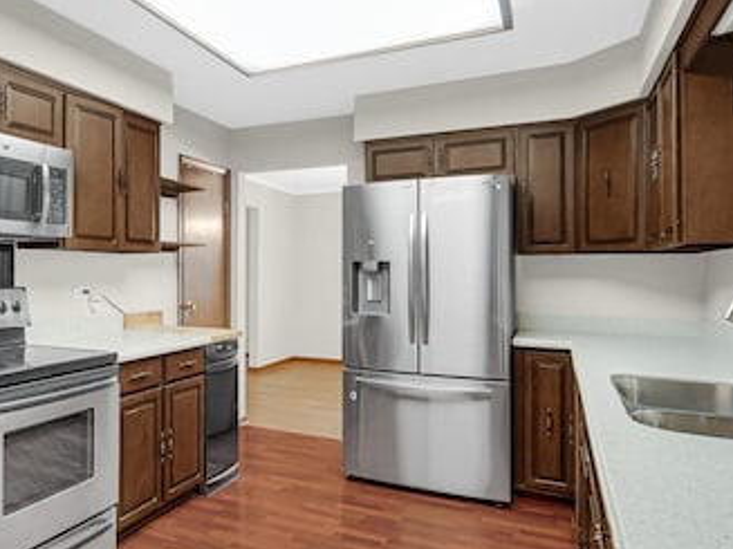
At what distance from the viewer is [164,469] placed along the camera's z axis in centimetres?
288

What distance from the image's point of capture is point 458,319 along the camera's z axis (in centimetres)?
353

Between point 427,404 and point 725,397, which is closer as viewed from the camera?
point 725,397

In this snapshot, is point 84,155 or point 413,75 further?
point 413,75

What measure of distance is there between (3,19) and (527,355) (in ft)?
10.1

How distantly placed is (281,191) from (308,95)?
3943 millimetres

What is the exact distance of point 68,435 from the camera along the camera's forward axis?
218 cm

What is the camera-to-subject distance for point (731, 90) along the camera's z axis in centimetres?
272

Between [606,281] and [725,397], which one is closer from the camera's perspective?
[725,397]

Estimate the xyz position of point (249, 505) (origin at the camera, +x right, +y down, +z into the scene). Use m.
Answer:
(-0.63, 1.23, 3.16)

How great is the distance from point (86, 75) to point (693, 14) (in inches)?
97.2

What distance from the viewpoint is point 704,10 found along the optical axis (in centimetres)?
234

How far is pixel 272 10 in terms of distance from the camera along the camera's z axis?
2605 millimetres

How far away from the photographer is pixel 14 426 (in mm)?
1880

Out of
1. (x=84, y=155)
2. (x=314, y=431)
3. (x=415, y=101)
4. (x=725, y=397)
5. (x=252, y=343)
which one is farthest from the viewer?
(x=252, y=343)

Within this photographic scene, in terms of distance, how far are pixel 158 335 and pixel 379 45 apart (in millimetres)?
1931

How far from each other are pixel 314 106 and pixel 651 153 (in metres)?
2.01

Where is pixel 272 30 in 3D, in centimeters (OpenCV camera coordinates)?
(-46, -115, 283)

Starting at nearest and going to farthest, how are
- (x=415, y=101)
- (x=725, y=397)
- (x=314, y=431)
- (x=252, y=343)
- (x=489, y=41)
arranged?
(x=725, y=397) < (x=489, y=41) < (x=415, y=101) < (x=314, y=431) < (x=252, y=343)

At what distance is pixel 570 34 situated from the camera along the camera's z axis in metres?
3.34

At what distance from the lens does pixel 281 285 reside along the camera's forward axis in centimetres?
796

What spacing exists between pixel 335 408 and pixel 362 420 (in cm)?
195

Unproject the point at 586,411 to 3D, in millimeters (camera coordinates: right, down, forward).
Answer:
(565, 372, 1828)
